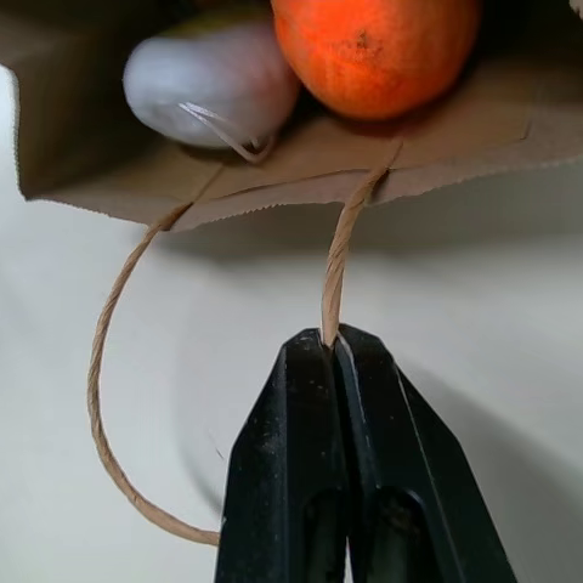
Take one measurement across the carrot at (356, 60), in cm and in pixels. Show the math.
Real size ≈ 5.4 cm
Opposite edges: (288, 60), (465, 60)
Size in the image = 465 - 288 = 177 px
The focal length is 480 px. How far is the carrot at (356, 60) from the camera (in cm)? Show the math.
Distance = focal length * real size / size in the image = 480 * 5.4 / 177 = 14.6 cm
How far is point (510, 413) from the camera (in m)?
0.126
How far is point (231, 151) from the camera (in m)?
0.191
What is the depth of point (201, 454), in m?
0.159
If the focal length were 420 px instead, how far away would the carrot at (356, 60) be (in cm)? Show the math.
Distance = focal length * real size / size in the image = 420 * 5.4 / 177 = 12.8 cm
